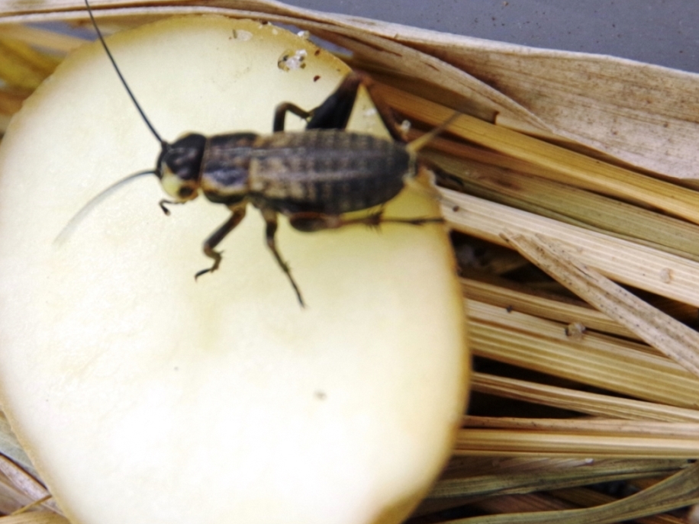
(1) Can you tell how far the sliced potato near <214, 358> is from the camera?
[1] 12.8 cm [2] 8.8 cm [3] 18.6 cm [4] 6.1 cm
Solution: 2
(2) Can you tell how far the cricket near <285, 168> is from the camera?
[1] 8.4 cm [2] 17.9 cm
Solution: 1
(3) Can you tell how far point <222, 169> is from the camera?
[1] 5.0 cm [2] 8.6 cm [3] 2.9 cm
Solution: 2
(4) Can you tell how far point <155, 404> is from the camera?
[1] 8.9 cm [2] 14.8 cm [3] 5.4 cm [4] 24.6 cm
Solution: 1
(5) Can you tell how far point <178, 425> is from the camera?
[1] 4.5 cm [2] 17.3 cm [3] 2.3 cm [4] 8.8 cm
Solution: 4
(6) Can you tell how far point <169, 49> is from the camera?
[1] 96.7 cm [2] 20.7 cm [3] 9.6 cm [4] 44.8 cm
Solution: 3
